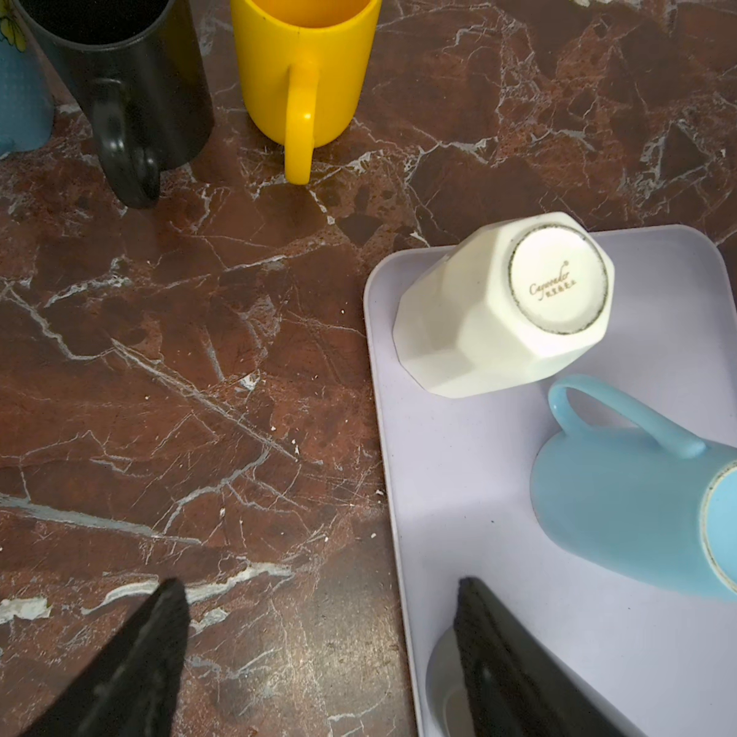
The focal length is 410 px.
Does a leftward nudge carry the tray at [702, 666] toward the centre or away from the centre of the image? toward the centre
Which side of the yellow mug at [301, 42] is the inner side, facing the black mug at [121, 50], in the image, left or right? left
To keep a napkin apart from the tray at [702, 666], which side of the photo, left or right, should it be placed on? left
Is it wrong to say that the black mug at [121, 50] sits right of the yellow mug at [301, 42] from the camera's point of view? yes
